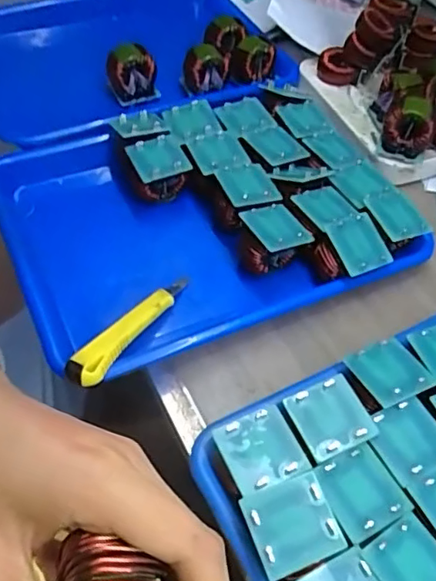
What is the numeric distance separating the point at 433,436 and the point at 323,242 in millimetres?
177

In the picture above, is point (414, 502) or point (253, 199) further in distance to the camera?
point (253, 199)

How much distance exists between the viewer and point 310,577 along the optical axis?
28.7cm

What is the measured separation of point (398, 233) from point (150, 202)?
224 millimetres

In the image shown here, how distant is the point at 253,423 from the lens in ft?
1.12

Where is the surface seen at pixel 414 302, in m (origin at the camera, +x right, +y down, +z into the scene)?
(0.169, 0.011, 0.472)

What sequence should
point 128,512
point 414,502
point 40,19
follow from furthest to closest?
1. point 40,19
2. point 414,502
3. point 128,512

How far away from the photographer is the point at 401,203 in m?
0.47

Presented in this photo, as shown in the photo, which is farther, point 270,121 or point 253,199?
point 270,121

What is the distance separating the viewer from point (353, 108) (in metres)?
0.61

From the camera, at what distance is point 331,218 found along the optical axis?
1.490 ft

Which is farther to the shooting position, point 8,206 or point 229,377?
point 8,206

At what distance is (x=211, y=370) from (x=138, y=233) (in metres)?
0.16

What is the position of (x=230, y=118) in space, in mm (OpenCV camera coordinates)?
(13, -165, 547)

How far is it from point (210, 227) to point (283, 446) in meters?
0.23

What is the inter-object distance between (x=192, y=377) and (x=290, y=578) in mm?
161

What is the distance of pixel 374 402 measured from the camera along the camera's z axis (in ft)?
1.18

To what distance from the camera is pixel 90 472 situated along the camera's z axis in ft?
0.55

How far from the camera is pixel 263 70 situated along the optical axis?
2.139 feet

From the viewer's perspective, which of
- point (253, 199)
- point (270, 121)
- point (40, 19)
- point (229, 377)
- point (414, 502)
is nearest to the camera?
point (414, 502)

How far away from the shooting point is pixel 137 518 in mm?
164

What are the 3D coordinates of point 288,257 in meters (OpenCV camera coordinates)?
(0.059, -0.027, 0.466)

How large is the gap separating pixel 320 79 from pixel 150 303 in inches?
14.26
